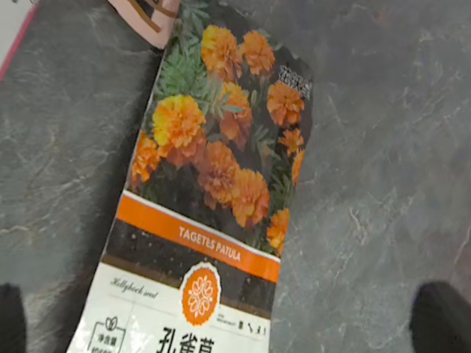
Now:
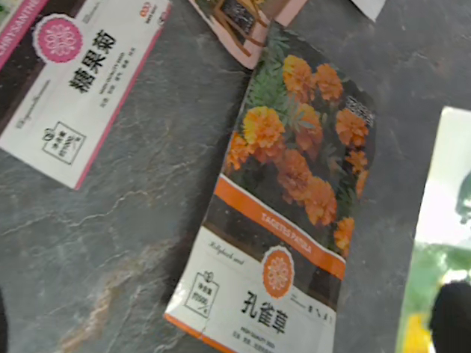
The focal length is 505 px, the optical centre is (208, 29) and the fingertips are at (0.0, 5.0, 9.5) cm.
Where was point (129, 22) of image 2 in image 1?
out of view
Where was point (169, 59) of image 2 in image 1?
[50, 46]
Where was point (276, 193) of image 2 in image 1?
[196, 200]
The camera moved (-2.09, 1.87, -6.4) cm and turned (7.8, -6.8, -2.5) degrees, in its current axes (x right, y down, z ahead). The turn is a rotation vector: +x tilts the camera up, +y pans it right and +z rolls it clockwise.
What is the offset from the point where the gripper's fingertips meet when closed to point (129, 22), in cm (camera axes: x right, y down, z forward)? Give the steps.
Match in image 1: out of view, so can't triangulate
Depth by eye ≈ 27.8 cm
Right of the camera = (x - centre x) · depth / focal length = (129 - 208) · 27.8 / 505 = -4.3 cm
Down from the camera = (y - centre y) · depth / focal length = (22 - 29) · 27.8 / 505 = -0.4 cm
From the fingertips = (right, down, depth) - fingertips = (-4.3, -0.4, 27.8) - (0.0, 5.0, 9.5) = (-4.3, -5.4, 18.3) cm
Between the fingers? no
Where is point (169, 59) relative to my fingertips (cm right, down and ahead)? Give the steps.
Match in image 1: (50, 46)
Lens distortion: small
With the camera's turn undone = (50, 46) rotated by (-7.8, 6.8, 2.5) degrees = (110, 109)
Disparity in x = 110 - 169 = -59 px
Pixels from centre = 110 - 208 = -98 px
Depth = (focal length · move right - pixels from centre · move ahead) / disparity = (505 · (-2.09) - (-98) · (-6.4)) / (-59) = (-1055.45 - 627.2) / (-59) = -1682.65 / (-59) = 28.5 cm
Right of the camera = (x - centre x) · depth / focal length = (169 - 208) · 28.5 / 505 = -2.2 cm
Down from the camera = (y - centre y) · depth / focal length = (59 - 29) · 28.5 / 505 = 1.7 cm
From the fingertips = (right, down, depth) - fingertips = (-2.2, 1.7, 28.5) - (0.0, 5.0, 9.5) = (-2.2, -3.3, 19.0) cm
Between the fingers? no
